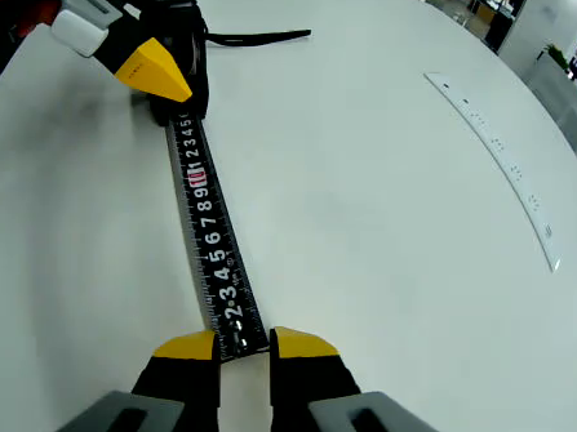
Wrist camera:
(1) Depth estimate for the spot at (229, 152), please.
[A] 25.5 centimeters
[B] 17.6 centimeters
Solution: B
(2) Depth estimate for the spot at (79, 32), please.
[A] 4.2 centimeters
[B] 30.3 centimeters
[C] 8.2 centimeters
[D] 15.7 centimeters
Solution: C
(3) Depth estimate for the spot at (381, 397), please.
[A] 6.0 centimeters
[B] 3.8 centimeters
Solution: A
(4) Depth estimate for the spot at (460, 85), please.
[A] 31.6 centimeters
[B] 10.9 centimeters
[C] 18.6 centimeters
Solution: A
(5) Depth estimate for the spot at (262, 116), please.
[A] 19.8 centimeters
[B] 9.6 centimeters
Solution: A
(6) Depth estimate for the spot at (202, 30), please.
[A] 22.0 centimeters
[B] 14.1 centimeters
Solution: B
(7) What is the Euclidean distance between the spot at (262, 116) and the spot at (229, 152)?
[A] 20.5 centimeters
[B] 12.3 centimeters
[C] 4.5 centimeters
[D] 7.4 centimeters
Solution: C
